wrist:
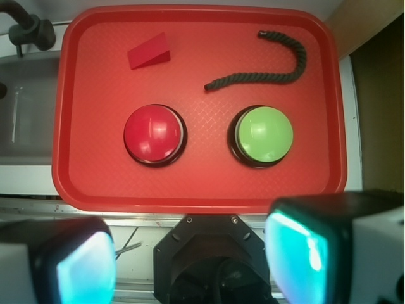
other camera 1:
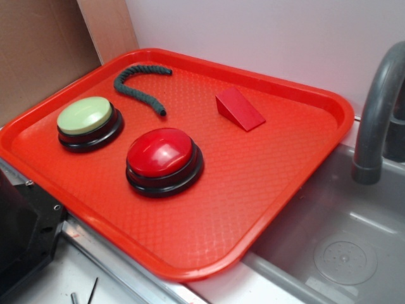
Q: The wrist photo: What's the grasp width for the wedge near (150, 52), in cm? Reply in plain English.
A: I'd estimate 3.3 centimetres.
